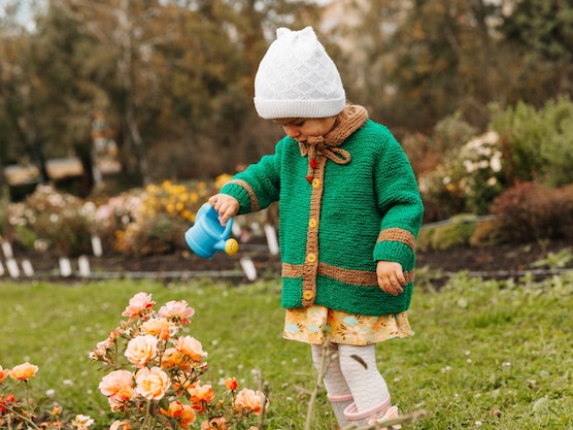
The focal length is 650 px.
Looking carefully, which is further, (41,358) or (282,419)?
(41,358)

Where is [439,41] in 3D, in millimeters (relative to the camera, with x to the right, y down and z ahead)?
(5297, -5992, 22348)

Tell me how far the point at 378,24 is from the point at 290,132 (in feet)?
81.6

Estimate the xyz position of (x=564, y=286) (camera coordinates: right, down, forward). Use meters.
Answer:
(1.99, 0.51, 4.61)

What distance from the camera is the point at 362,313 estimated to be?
7.30 feet

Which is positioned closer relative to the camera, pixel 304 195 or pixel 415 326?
pixel 304 195

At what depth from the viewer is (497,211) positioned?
6452 millimetres

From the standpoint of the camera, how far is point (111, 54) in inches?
815

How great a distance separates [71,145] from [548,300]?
21.1 metres

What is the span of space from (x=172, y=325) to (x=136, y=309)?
15 centimetres

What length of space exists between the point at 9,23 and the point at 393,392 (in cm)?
2199

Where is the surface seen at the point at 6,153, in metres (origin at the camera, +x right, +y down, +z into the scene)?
(-10.15, -2.24, 23.70)

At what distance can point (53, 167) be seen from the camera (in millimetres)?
41831

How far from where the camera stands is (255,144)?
1882 cm

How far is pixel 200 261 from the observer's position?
8.48 m

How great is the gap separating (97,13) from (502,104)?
46.4ft

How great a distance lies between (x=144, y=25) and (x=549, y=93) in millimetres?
13115

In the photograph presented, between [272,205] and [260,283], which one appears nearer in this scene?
[260,283]

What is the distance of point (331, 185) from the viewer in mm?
2261

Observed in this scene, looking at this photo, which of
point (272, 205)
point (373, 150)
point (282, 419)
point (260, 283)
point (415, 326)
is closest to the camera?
point (373, 150)

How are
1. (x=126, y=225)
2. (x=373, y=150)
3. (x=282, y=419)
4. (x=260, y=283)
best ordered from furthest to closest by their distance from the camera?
(x=126, y=225)
(x=260, y=283)
(x=282, y=419)
(x=373, y=150)

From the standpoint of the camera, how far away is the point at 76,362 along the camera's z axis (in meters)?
4.54

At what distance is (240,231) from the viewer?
8.88 meters
